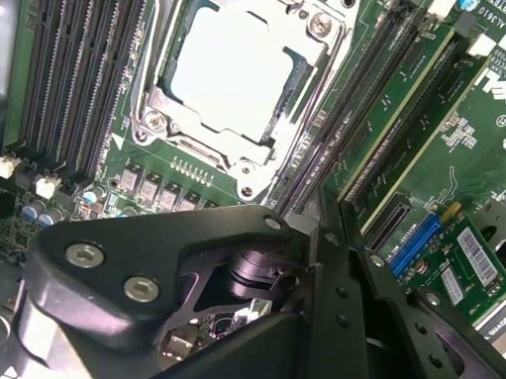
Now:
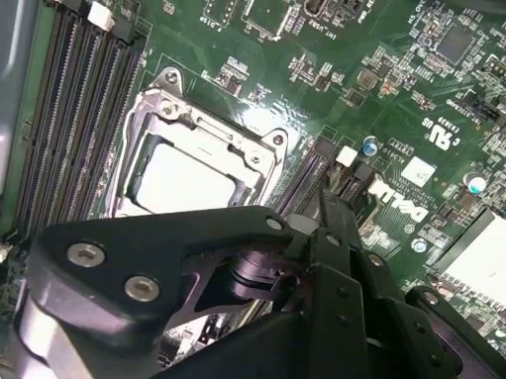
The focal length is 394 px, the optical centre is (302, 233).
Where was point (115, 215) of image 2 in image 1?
[143, 115]
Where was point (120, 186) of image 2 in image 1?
[149, 76]
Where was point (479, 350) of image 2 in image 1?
on the gripper
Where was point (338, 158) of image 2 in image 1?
[432, 6]
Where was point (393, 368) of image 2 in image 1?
on the gripper
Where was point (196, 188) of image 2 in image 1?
[244, 70]
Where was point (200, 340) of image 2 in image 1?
hidden
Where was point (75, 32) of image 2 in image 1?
out of view
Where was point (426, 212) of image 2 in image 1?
out of view
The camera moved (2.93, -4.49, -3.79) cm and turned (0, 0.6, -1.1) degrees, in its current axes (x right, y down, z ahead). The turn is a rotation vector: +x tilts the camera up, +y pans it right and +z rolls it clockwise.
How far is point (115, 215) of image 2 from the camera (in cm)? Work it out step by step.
Match in image 1: (143, 115)
Lens distortion: small
Without the rotation = (143, 115) rotated by (0, -0.6, 1.1) degrees = (140, 111)
Shift in y = 111 − 215 = -104 px
Pixels from centre = 111 − 233 = -122 px
Depth = (focal length × move down − pixels from centre × move ahead) ÷ shift = (394 × (-4.49) − (-122) × (-3.79)) ÷ (-104) = (-1769.06 − 462.38) ÷ (-104) = -2231.44 ÷ (-104) = 21.5 cm
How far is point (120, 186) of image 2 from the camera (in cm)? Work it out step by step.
Match in image 1: (149, 76)
Lens distortion: small
Without the rotation = (149, 76) rotated by (0, -0.6, 1.1) degrees = (147, 72)
Shift in y = 72 − 186 = -114 px
Pixels from centre = 72 − 233 = -161 px
Depth = (focal length × move down − pixels from centre × move ahead) ÷ shift = (394 × (-4.49) − (-161) × (-3.79)) ÷ (-114) = (-1769.06 − 610.19) ÷ (-114) = -2379.25 ÷ (-114) = 20.9 cm
